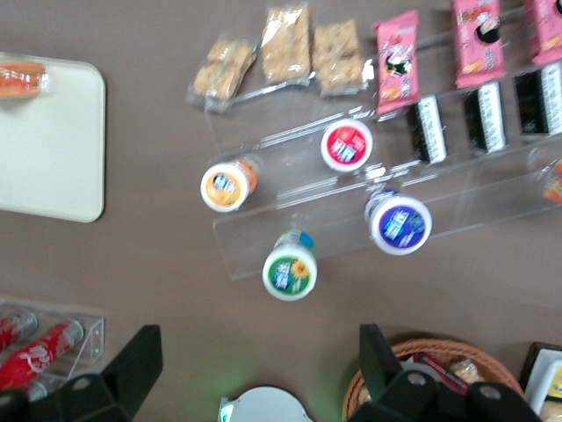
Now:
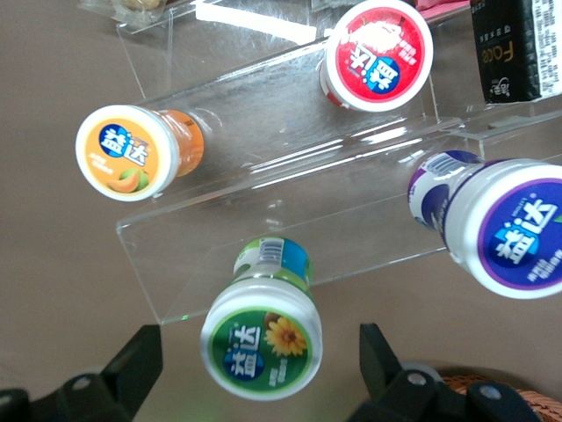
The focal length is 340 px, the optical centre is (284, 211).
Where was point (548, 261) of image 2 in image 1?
[406, 238]
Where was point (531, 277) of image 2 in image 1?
[400, 244]
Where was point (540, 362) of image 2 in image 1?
[479, 332]
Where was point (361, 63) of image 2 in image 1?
[338, 149]
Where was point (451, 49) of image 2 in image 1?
[403, 124]
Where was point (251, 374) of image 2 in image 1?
[284, 286]
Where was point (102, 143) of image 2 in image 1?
[214, 183]
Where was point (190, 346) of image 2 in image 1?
[235, 313]
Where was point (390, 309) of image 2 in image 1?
[372, 290]
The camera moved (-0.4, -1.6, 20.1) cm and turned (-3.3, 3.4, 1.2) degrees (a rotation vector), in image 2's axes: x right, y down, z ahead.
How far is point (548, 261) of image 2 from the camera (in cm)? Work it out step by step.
Match in image 1: (406, 238)
Lens distortion: small
Without the rotation = (406, 238) rotated by (3.3, -3.4, -1.2) degrees = (384, 216)
Parallax in x = 384 - 548 = -164 px
Pixels from centre = 384 - 284 = 100 px
Depth = (focal length × move right - pixels from centre × move ahead) / parallax = (340 × (-0.4) - 100 × 20.1) / (-164) = (-136 - 2010) / (-164) = -2146 / (-164) = 13.1 cm
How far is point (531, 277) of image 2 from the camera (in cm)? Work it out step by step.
Match in image 1: (400, 244)
Lens distortion: small
Without the rotation = (400, 244) rotated by (3.3, -3.4, -1.2) degrees = (378, 222)
Parallax in x = 378 - 531 = -153 px
Pixels from centre = 378 - 284 = 94 px
Depth = (focal length × move right - pixels from centre × move ahead) / parallax = (340 × (-0.4) - 94 × 20.1) / (-153) = (-136 - 1889.4) / (-153) = -2025.4 / (-153) = 13.2 cm
